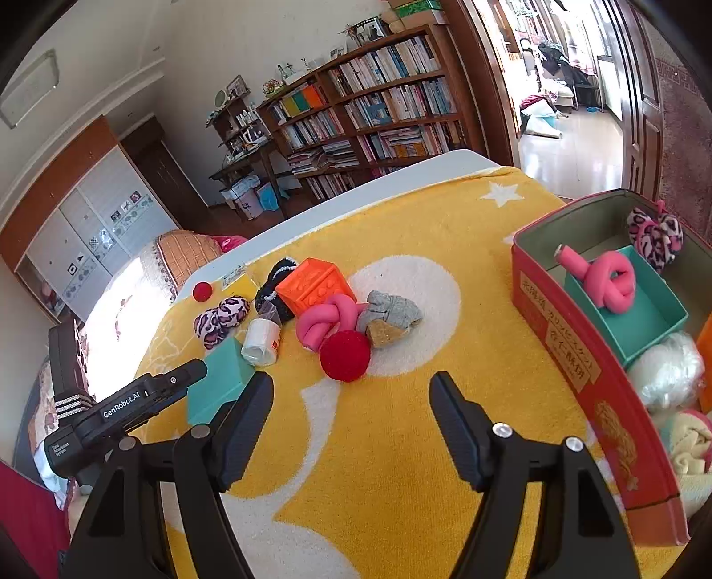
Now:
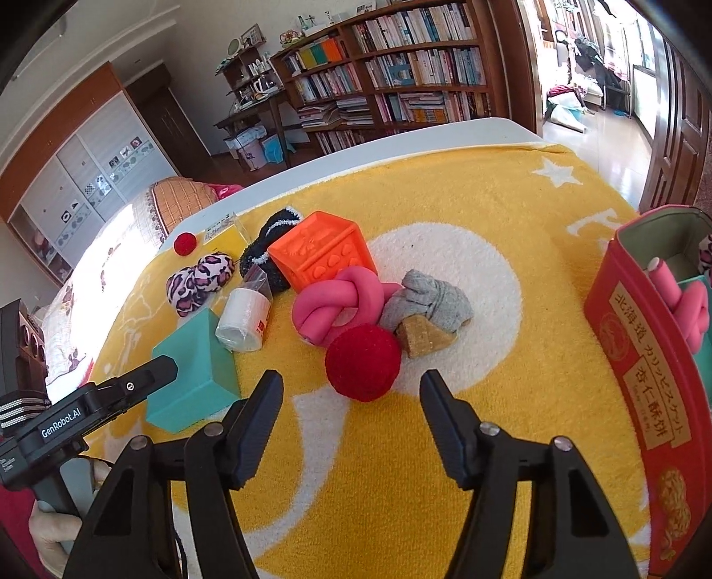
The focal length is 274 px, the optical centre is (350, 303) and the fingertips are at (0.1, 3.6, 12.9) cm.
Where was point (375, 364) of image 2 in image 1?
[350, 353]
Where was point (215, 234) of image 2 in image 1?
[231, 282]
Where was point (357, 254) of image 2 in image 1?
[339, 286]
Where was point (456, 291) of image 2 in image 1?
[405, 301]
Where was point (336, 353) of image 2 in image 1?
[326, 352]
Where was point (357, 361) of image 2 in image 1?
[340, 356]
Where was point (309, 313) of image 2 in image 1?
[308, 329]
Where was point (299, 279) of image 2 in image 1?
[299, 306]
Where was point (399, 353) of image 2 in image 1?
[369, 347]
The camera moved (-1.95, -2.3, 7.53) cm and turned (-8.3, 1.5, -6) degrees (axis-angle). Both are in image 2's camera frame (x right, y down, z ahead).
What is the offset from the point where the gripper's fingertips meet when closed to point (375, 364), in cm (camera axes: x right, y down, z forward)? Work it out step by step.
Same point in image 1: (350, 353)
Lens distortion: small
Without the rotation = (350, 353) rotated by (8.3, -1.5, 6) degrees = (340, 312)
Shift in y = 312 - 364 = -52 px
Pixels from centre = 312 - 303 = 9 px
Depth = (focal length * move down - pixels from centre * move ahead) / shift = (274 * (-2.3) - 9 * 7.53) / (-52) = (-630.2 - 67.77) / (-52) = -697.97 / (-52) = 13.4 cm
Right of the camera = (x - centre x) * depth / focal length = (375 - 350) * 13.4 / 274 = 1.2 cm
Down from the camera = (y - centre y) * depth / focal length = (364 - 303) * 13.4 / 274 = 3.0 cm
From the fingertips = (right, down, depth) - fingertips = (1.2, 3.0, 13.4) - (0.1, 3.6, 12.9) = (1.1, -0.6, 0.5) cm
Between the fingers? maybe
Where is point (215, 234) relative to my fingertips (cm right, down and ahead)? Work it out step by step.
Same point in image 1: (231, 282)
Lens distortion: too large to triangulate
Depth by eye: about 27.9 cm
Right of the camera: about -15.4 cm
Down from the camera: about -7.9 cm
From the fingertips = (right, down, depth) - fingertips = (-15.4, -7.9, 27.9) - (0.1, 3.6, 12.9) = (-15.5, -11.5, 15.0) cm
Between the fingers? no
